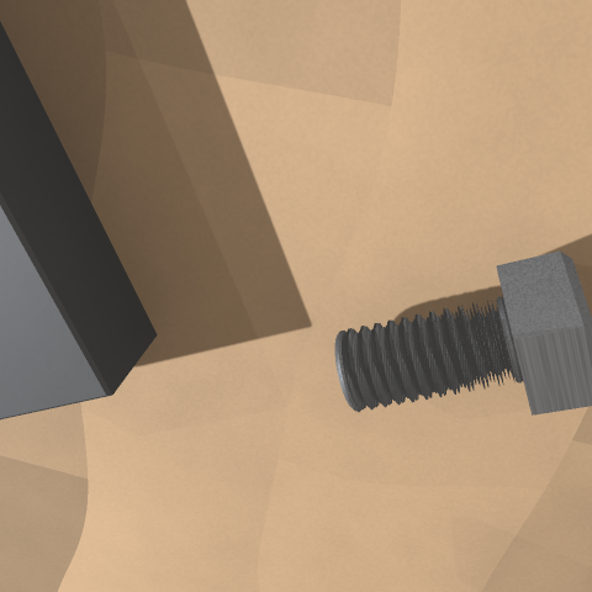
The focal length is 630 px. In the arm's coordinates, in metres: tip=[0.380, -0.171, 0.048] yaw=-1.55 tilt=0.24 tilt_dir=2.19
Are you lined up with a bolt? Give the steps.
Bolt: at (485, 345)
Where the gripper would land: (336, 367)
Gap right in the picture ≈ 0.026 m
Gap up in the picture ≈ 0.019 m
Picture right, in the arm's axes = (cos(yaw), sin(yaw)) = (cos(-1.55), sin(-1.55)) = (0.021, -1.000)
Picture up, in the arm's axes = (-sin(yaw), cos(yaw)) = (1.000, 0.021)
Move = gap right × picture right + gap up × picture up = 0.026 × (0.021, -1.000) + 0.019 × (1.000, 0.021) = (0.020, -0.026) m
New position = tip + move = (0.380, -0.171) + (0.020, -0.026) = (0.400, -0.197) m
Distance to move = √(0.020² + (-0.026)²) = 0.033 m
Lined up (within 0.02 m)? 0.033 ≥ 0.02, so no
